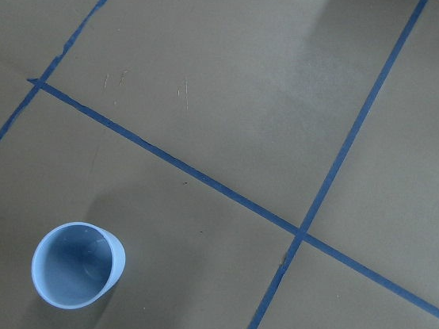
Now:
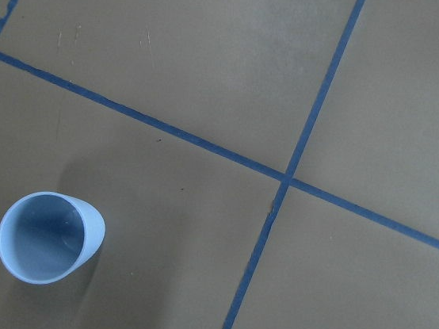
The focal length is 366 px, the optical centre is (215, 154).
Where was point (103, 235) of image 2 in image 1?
[123, 268]
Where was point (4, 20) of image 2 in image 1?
[59, 58]
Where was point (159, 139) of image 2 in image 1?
[185, 182]
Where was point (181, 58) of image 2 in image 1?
[214, 110]
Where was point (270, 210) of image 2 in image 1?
[282, 262]
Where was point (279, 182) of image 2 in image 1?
[293, 236]
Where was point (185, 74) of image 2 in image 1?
[215, 125]
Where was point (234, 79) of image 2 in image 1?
[261, 134]
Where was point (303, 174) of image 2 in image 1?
[317, 230]
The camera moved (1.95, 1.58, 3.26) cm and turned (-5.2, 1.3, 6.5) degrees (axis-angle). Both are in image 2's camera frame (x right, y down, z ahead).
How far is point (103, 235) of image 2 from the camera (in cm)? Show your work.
In image 1: (123, 268)
Lens distortion: small
Without the rotation = (123, 268) rotated by (5.2, -1.3, -6.5) degrees = (128, 243)
Parallax in x = 128 - 103 = 25 px
Pixels from centre = 128 - 215 = -87 px
Depth = (focal length * move right - pixels from centre * move ahead) / parallax = (366 * 1.95 - (-87) * 3.26) / 25 = (713.7 - (-283.62)) / 25 = 997.32 / 25 = 39.9 cm
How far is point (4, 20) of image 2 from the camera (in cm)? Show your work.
In image 1: (59, 58)
Lens distortion: small
Without the rotation = (59, 58) rotated by (5.2, -1.3, -6.5) degrees = (33, 40)
Parallax in x = 33 - 4 = 29 px
Pixels from centre = 33 - 215 = -182 px
Depth = (focal length * move right - pixels from centre * move ahead) / parallax = (366 * 1.95 - (-182) * 3.26) / 29 = (713.7 - (-593.32)) / 29 = 1307.02 / 29 = 45.1 cm
